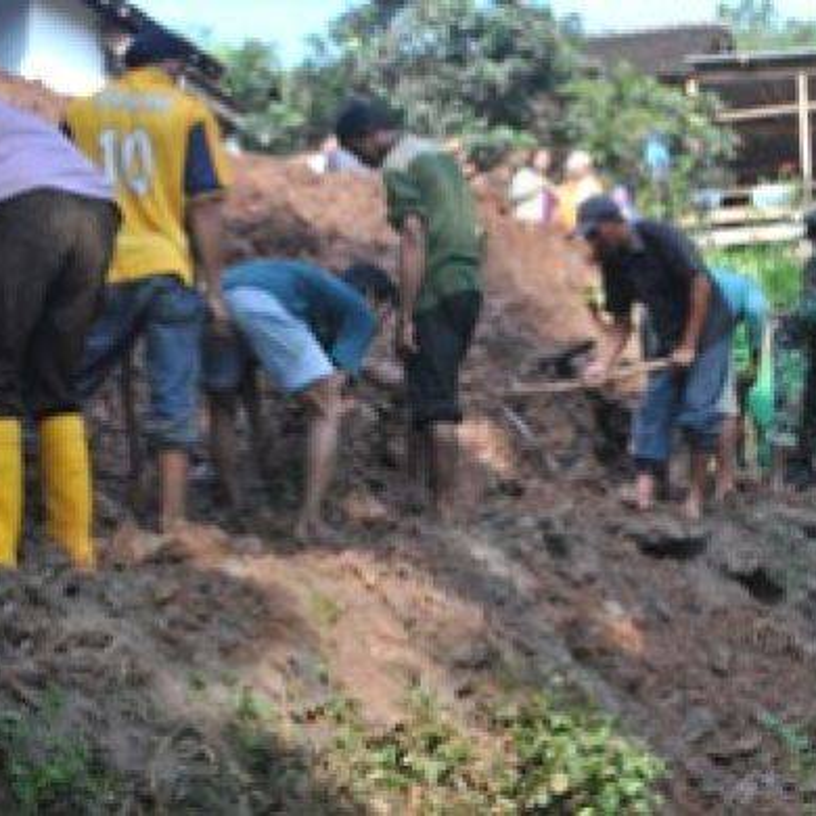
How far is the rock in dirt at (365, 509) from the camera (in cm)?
897.7
